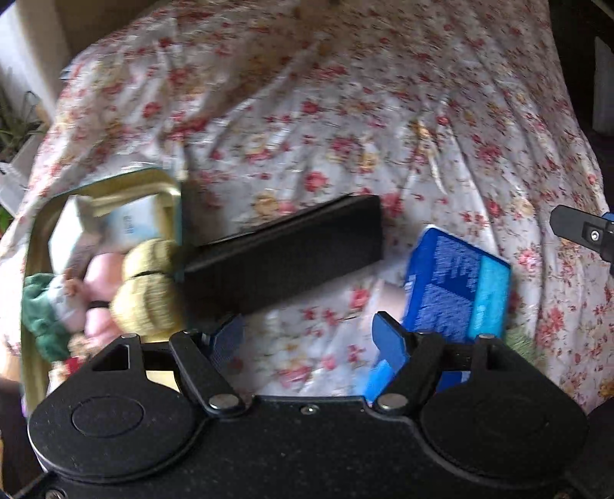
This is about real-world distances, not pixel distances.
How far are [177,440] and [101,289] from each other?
207mm

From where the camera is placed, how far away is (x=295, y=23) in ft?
1.143

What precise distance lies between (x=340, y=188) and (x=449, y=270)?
5.53 inches

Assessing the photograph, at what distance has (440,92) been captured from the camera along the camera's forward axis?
36.0 cm

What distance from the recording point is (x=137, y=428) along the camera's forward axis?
44 millimetres

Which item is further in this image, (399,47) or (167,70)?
(399,47)

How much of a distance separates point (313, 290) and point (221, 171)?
16.0 centimetres

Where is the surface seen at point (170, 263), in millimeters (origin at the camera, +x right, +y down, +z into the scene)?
(-109, 10, 206)

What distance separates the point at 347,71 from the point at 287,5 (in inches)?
6.45

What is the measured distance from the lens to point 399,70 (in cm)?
37.5

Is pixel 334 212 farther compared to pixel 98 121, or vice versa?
pixel 98 121

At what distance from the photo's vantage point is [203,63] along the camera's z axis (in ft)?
0.908

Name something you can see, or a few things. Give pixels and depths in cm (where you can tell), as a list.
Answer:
- green plush (44, 314)
- pink roll (102, 280): 19.4 cm
- blue tissue pack (458, 286): 20.9 cm
- yellow roll (147, 291): 17.9 cm
- black case (284, 253): 22.1 cm
- gold tin (114, 188): 25.5 cm

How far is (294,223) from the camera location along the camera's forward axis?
0.221 meters

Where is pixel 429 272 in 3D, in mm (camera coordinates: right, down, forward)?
(95, 18, 214)

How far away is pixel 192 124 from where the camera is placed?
303 millimetres

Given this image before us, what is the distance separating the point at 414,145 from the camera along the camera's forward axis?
31.2 centimetres

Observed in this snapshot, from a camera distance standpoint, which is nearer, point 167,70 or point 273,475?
point 273,475
